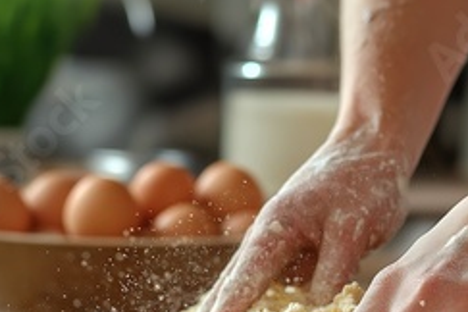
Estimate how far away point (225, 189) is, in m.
2.160
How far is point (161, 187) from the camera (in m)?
2.199
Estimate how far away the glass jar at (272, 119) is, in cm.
286.1
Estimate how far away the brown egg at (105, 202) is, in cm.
210.0
